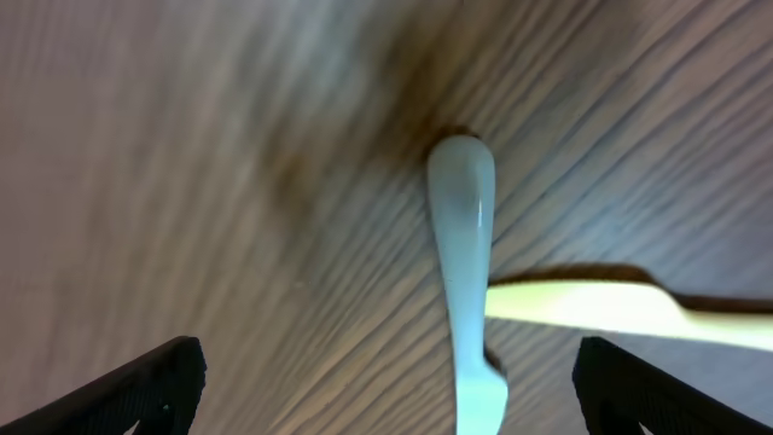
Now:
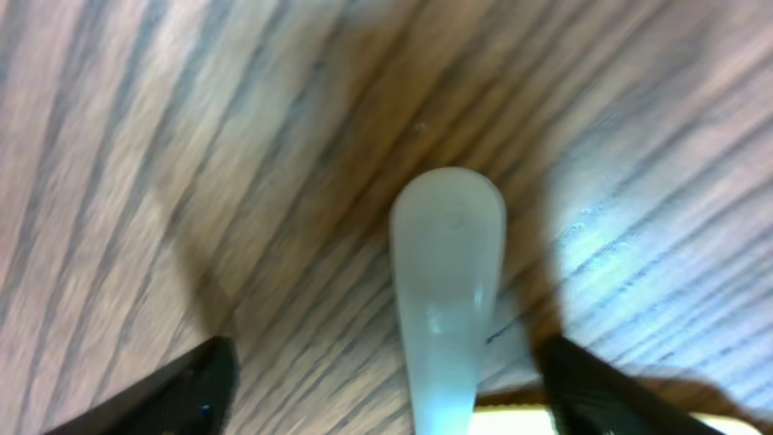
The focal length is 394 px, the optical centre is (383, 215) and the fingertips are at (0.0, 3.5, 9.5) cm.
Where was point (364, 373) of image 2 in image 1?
[407, 275]
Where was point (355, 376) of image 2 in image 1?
[401, 277]
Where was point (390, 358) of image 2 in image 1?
[427, 261]
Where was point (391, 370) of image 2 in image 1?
[428, 270]
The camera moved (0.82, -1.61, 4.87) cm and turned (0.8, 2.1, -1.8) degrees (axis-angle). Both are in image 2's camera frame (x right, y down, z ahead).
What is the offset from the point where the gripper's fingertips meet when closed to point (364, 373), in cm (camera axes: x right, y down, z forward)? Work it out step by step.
Same point in image 1: (407, 275)
Lens distortion: small
With the camera's turn undone = (407, 275) rotated by (-0.8, -2.1, 1.8) degrees = (391, 281)
Disparity in y = 281 − 373 = -92 px
Pixels from centre = 281 − 215 = 66 px
Depth = (focal length × move down − pixels from centre × move ahead) / disparity = (394 × (-1.61) − 66 × 4.87) / (-92) = (-634.34 − 321.42) / (-92) = -955.76 / (-92) = 10.4 cm
Right of the camera = (x − centre x) × depth / focal length = (364 − 383) × 10.4 / 394 = -0.5 cm
Down from the camera = (y − centre y) × depth / focal length = (373 − 215) × 10.4 / 394 = 4.2 cm
From the fingertips = (right, down, depth) − fingertips = (-0.5, 4.2, 10.4) − (0.0, 3.5, 9.5) = (-0.5, 0.7, 0.9) cm
Between the fingers? maybe
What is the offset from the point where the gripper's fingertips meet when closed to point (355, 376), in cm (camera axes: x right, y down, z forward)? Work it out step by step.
Same point in image 1: (401, 277)
Lens distortion: small
With the camera's turn undone = (401, 277) rotated by (-0.8, -2.1, 1.8) degrees = (385, 283)
Disparity in y = 283 − 376 = -93 px
Pixels from centre = 283 − 215 = 68 px
Depth = (focal length × move down − pixels from centre × move ahead) / disparity = (394 × (-1.61) − 68 × 4.87) / (-93) = (-634.34 − 331.16) / (-93) = -965.5 / (-93) = 10.4 cm
Right of the camera = (x − centre x) × depth / focal length = (355 − 383) × 10.4 / 394 = -0.7 cm
Down from the camera = (y − centre y) × depth / focal length = (376 − 215) × 10.4 / 394 = 4.2 cm
From the fingertips = (right, down, depth) − fingertips = (-0.7, 4.2, 10.4) − (0.0, 3.5, 9.5) = (-0.7, 0.7, 0.9) cm
Between the fingers? maybe
